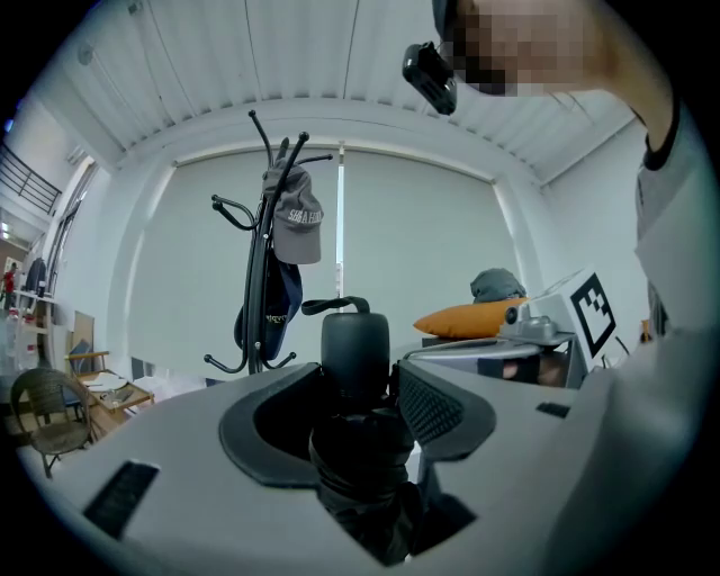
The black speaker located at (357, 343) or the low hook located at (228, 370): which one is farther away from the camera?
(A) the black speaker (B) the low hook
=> B
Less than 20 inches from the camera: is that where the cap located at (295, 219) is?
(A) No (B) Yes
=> B
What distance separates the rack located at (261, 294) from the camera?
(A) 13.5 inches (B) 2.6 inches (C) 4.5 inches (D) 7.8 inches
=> A
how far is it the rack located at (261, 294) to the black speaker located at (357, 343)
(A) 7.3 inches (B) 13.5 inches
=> B
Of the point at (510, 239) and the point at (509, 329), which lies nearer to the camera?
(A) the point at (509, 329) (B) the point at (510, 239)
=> A
